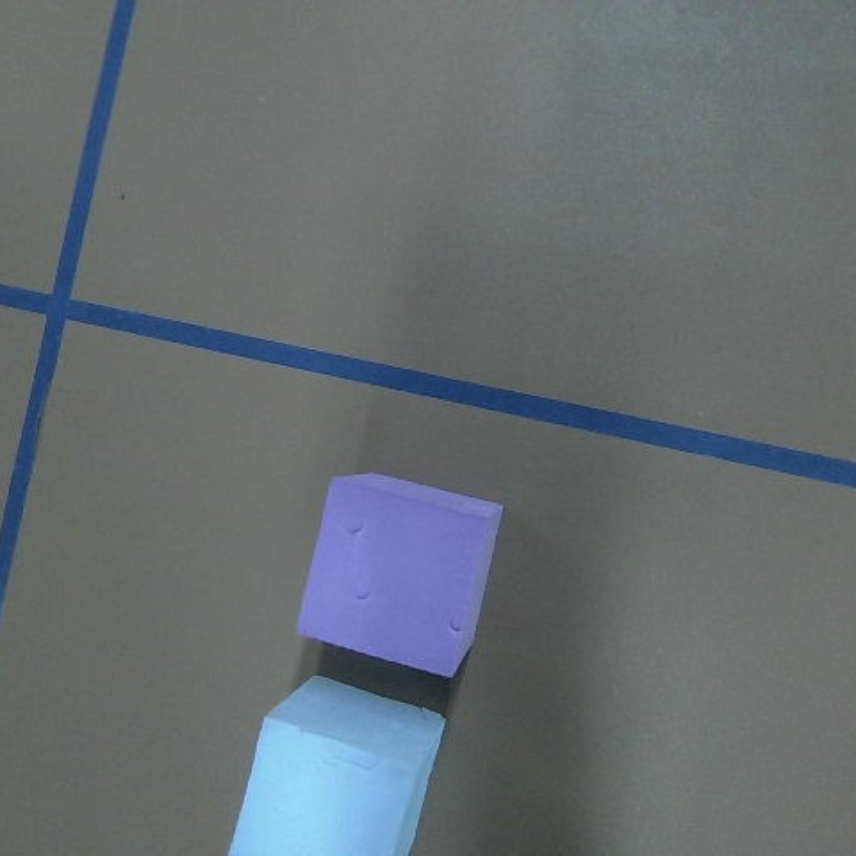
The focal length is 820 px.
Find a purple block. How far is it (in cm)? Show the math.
Pixel: (402, 553)
Opposite edges: (314, 551), (482, 592)
Apparent span = sqrt((482 - 314)^2 + (592 - 551)^2) = 173 px
True span: about 6.4 cm
Depth = focal length * true span / apparent span = 820 * 6.4 / 173 = 30.3 cm
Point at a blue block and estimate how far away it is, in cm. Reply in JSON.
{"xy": [343, 757], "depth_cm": 30.2}
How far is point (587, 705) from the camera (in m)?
0.35
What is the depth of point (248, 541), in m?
0.38
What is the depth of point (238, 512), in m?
0.38
